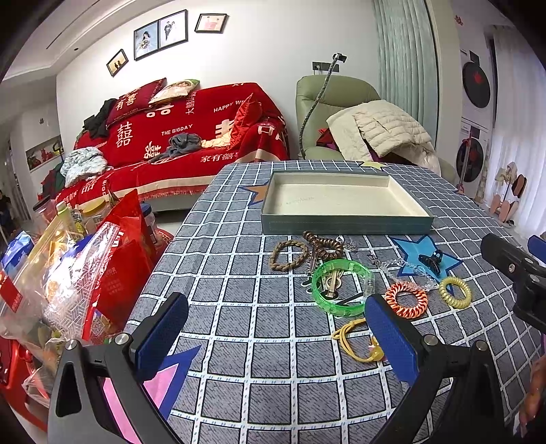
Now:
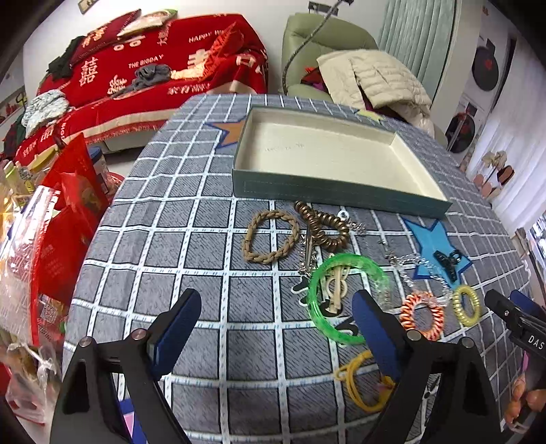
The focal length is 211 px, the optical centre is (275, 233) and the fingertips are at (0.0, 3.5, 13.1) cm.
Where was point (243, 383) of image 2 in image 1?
[265, 339]
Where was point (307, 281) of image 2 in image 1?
[311, 278]
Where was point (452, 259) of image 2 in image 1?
[434, 257]
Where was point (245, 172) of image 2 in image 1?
[270, 215]
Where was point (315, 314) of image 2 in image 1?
[317, 297]
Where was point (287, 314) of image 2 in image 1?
[298, 298]
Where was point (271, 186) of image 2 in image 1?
[289, 224]
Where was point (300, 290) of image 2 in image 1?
[307, 284]
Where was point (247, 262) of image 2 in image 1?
[272, 270]
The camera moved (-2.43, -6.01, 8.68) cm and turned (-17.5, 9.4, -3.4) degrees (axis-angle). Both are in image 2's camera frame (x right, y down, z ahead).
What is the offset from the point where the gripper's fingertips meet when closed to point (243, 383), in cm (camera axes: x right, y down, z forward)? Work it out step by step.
Same point in image 1: (265, 339)
Lens distortion: too large to triangulate
Depth ≈ 11.4 cm
Right of the camera ≈ -2.1 cm
Down from the camera ≈ 10.0 cm
Offset = (right, down, depth) − fingertips = (-2.1, 10.0, 11.4) − (0.0, 3.5, 13.1) = (-2.1, 6.5, -1.7) cm
Between the fingers? no
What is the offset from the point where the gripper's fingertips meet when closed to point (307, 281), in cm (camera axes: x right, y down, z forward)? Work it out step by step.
Same point in image 1: (311, 278)
Lens distortion: small
With the camera's turn undone = (311, 278) rotated by (17.5, -9.4, 3.4) degrees = (275, 214)
Disparity in y = 214 − 281 = -67 px
Pixels from centre = 214 − 233 = -19 px
Depth = (focal length × move down − pixels from centre × move ahead) ÷ disparity = (211 × (-6.01) − (-19) × 8.68) ÷ (-67) = (-1268.11 − (-164.92)) ÷ (-67) = -1103.19 ÷ (-67) = 16.5 cm
Right of the camera = (x − centre x) × depth ÷ focal length = (307 − 275) × 16.5 ÷ 211 = 2.5 cm
Down from the camera = (y − centre y) × depth ÷ focal length = (281 − 233) × 16.5 ÷ 211 = 3.8 cm
Offset = (right, down, depth) − fingertips = (2.5, 3.8, 16.5) − (0.0, 3.5, 13.1) = (2.5, 0.3, 3.4) cm
Between the fingers? no
